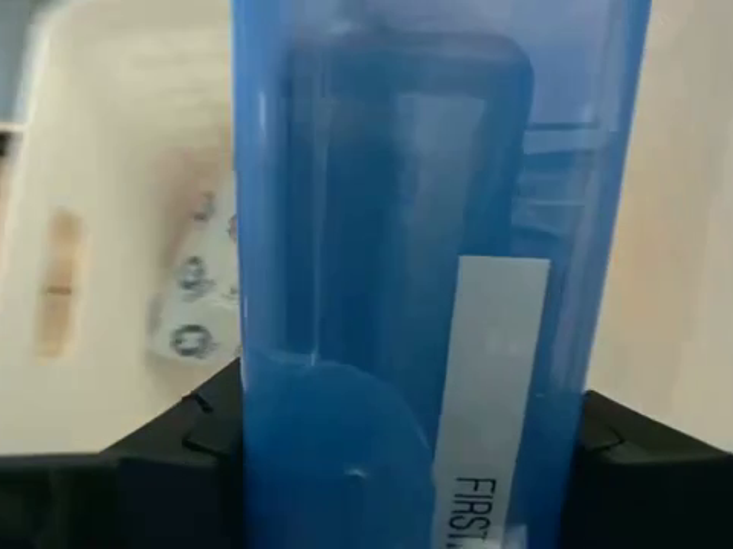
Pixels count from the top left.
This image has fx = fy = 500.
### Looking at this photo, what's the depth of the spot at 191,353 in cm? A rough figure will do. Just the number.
34

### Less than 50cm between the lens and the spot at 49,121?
Yes

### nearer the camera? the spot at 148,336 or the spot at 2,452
spot at 2,452

